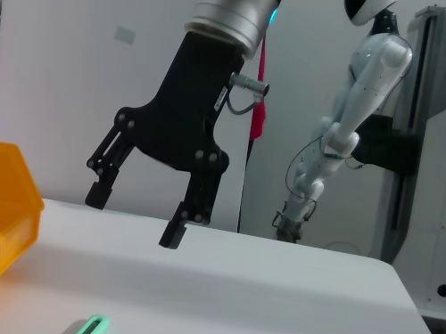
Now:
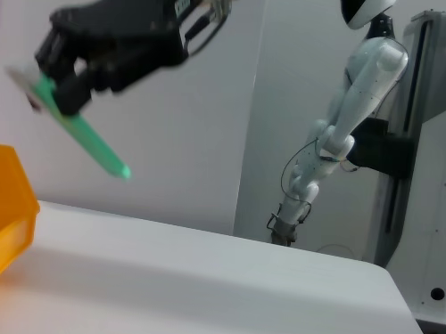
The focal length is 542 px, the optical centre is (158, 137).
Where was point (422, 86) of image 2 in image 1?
[427, 82]
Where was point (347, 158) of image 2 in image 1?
[352, 155]
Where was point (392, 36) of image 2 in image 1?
[396, 32]
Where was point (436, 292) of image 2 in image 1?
[443, 289]
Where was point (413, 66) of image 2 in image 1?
[417, 62]
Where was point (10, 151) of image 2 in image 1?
[14, 149]
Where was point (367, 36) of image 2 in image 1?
[371, 33]
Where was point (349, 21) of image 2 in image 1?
[352, 17]
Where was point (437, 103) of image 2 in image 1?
[442, 99]
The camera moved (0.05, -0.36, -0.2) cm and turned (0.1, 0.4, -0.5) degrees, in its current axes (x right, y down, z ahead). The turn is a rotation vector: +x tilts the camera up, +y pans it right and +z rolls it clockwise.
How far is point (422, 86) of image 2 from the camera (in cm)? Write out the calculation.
Match in image 1: (427, 82)
Lens distortion: small
With the camera's turn undone = (427, 82) rotated by (-0.1, -0.4, 0.5) degrees = (423, 85)
Parallax in x = 423 − 422 = 1 px, too small to triangulate
Estimated depth ≈ 182.5 cm
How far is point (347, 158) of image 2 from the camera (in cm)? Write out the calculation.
Match in image 1: (352, 155)
Lens distortion: small
With the camera's turn undone = (352, 155) rotated by (-0.1, -0.4, 0.5) degrees = (348, 158)
Parallax in x = 348 − 347 = 1 px, too small to triangulate
Estimated depth ≈ 200.3 cm
